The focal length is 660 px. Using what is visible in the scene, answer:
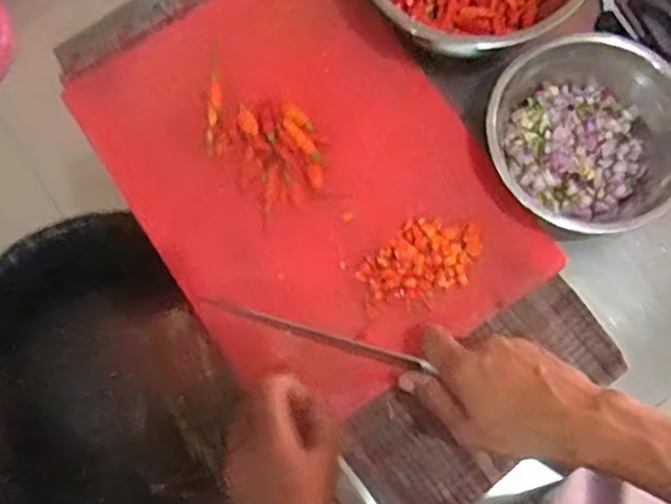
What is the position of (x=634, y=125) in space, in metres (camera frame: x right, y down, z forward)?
(0.268, -0.113, 0.597)

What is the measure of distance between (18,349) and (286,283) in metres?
0.478

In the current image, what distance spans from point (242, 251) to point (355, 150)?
0.133m

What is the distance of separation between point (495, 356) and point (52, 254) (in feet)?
2.101

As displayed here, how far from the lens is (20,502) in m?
0.818

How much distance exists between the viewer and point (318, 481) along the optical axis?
18.49 inches

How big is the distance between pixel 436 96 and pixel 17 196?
5.318 ft

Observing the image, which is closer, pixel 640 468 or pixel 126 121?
pixel 640 468

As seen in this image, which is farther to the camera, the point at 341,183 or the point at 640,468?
the point at 341,183

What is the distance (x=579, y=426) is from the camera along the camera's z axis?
429 mm

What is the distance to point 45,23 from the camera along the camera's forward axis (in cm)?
154.2

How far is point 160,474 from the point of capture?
878mm

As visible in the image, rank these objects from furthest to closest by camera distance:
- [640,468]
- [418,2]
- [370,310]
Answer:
[418,2] → [370,310] → [640,468]

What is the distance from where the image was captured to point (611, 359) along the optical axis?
1.867 ft

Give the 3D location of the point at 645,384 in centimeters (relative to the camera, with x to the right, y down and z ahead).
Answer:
(26.7, 11.4, 56.9)

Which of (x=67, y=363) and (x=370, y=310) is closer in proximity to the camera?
(x=370, y=310)

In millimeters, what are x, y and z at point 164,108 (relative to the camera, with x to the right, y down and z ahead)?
(-153, -128, 589)

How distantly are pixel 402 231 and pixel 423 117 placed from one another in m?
0.105

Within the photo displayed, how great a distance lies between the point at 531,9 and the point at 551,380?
1.205ft

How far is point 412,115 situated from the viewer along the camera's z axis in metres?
0.587

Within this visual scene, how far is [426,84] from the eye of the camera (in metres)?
0.597

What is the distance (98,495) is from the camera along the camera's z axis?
0.846 m

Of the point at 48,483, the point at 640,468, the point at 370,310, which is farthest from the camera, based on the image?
the point at 48,483
